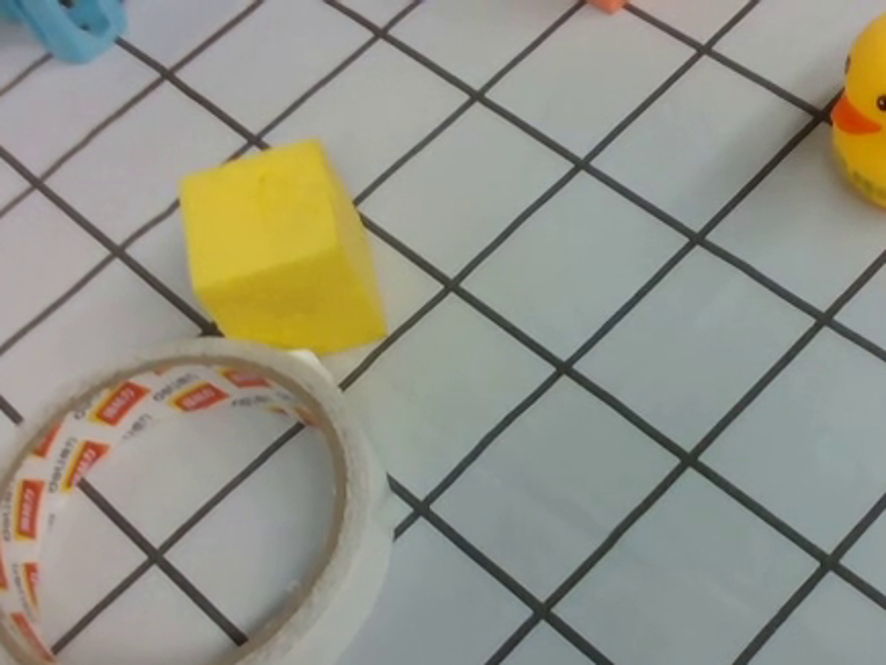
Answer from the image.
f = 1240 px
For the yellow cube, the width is 1.7 in.
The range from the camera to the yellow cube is 10.8 in.
